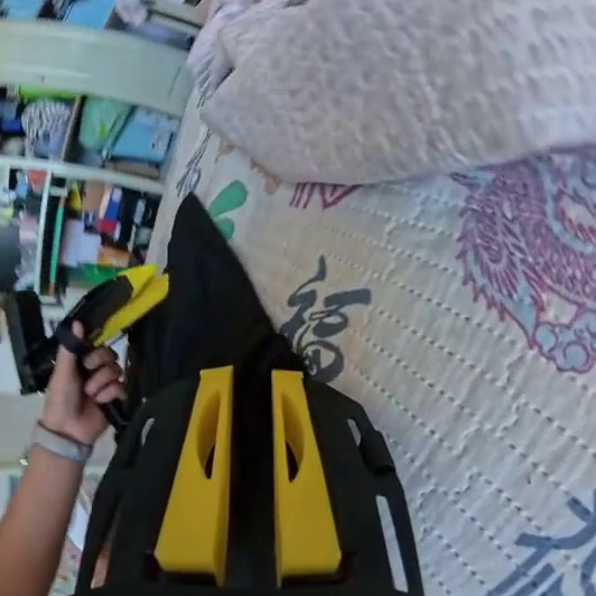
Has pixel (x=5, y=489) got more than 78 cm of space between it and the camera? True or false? true
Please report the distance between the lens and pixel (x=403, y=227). about 13.0 cm
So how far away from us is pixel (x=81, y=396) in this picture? about 24.8 cm
